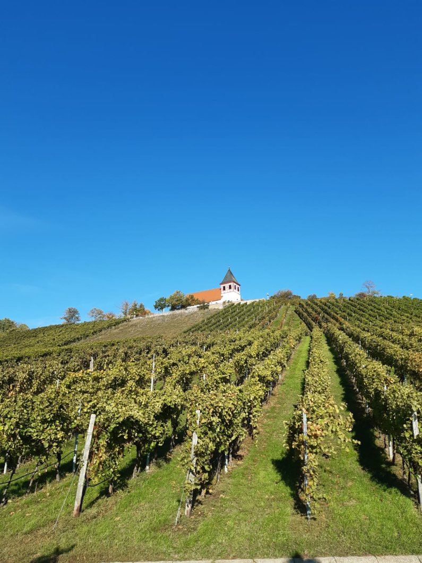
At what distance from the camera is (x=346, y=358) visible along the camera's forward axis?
25922mm

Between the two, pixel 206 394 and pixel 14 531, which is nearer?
pixel 14 531

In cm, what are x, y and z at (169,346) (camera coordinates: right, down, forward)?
(-573, 889, 4131)

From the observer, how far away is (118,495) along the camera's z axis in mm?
10852

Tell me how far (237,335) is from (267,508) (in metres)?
37.0

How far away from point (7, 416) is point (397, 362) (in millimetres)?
24622

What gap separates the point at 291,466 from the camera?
1209cm

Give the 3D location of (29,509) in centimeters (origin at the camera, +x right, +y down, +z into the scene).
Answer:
(-620, 778, 1032)

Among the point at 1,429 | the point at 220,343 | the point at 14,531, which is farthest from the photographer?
the point at 220,343

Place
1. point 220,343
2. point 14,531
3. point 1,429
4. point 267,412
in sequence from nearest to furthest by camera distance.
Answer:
point 14,531 → point 1,429 → point 267,412 → point 220,343

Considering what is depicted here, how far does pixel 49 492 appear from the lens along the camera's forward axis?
11.4 m

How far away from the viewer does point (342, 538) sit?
27.0 feet

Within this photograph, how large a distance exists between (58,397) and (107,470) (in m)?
4.85

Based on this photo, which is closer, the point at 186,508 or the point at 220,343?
the point at 186,508

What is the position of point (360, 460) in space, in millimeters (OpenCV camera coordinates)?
(6065, 7284, 12289)

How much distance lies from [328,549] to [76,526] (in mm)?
7340

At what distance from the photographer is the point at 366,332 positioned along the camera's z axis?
43.2 metres

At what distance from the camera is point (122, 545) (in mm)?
8352

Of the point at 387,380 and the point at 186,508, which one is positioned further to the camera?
the point at 387,380

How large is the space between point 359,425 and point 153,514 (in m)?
11.5

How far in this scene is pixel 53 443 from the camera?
38.7ft

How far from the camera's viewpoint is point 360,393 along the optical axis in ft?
64.6

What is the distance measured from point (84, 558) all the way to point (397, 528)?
8.56 meters
